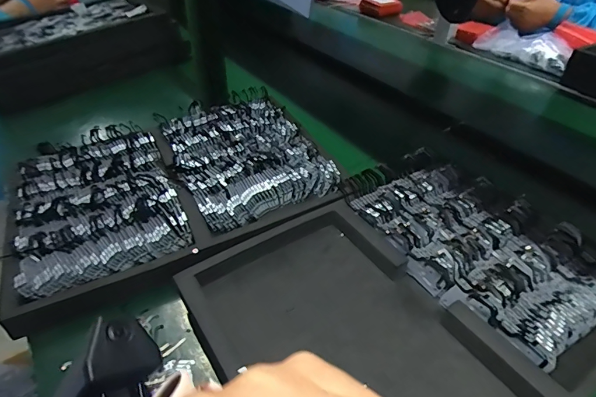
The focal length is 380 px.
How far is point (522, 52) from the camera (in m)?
0.891
